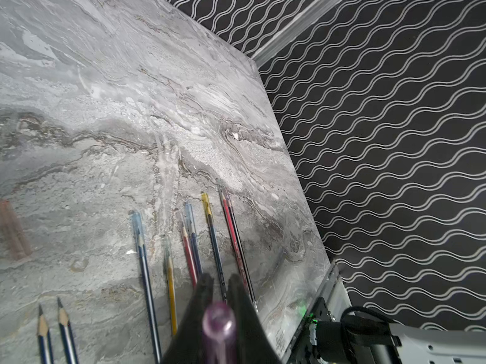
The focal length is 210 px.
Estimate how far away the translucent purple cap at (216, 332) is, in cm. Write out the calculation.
Physical span ≈ 1.0 cm
Opposite edges: (202, 332), (236, 332)
Span in the image = 236 - 202 = 34 px
Distance from the camera = focal length · physical span / span in the image = 210 · 1.0 / 34 = 6.2 cm
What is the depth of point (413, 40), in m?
0.52
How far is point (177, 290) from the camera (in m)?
0.25
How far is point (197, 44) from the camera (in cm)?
49.0
